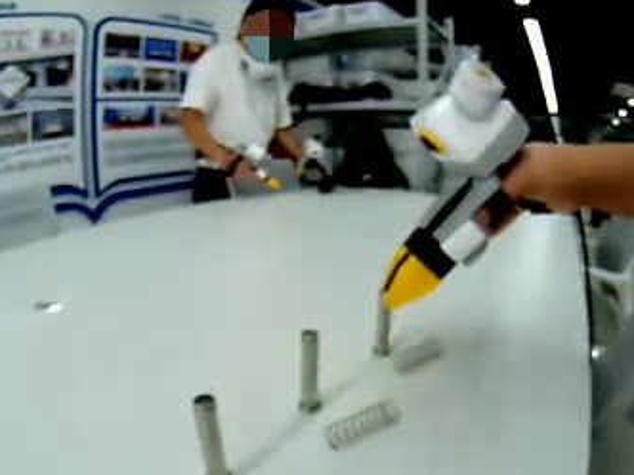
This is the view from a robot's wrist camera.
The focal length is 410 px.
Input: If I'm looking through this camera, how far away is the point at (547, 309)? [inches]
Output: It's 17.8 inches away.
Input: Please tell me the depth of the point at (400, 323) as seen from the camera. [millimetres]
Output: About 410 millimetres from the camera.
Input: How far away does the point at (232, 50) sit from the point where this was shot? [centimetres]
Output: Looks like 145.2 centimetres.
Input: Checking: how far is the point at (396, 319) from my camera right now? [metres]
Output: The depth is 0.418 metres.
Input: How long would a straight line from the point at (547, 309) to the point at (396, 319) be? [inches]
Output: Somewhere around 8.3 inches.
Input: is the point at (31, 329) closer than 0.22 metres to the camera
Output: Nope
